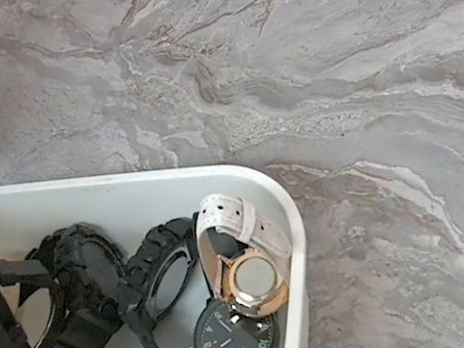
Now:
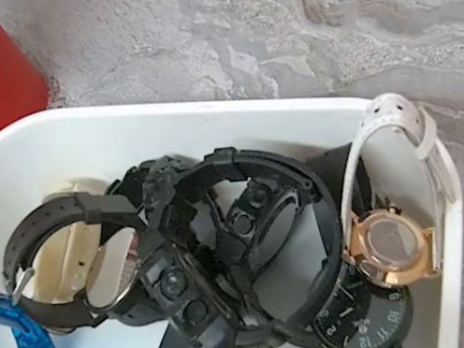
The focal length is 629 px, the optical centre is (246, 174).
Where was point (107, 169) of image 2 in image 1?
[25, 240]
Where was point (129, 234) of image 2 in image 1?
[44, 293]
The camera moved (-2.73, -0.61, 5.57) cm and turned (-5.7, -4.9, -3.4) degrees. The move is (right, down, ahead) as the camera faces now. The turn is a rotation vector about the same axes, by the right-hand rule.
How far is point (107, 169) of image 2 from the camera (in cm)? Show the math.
In image 1: (25, 240)
Lens distortion: small, but non-square pixels can throw off triangulation
Depth ≈ 34.1 cm
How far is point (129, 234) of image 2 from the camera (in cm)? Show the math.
In image 1: (44, 293)
Lens distortion: small, but non-square pixels can throw off triangulation
Depth ≈ 29.7 cm
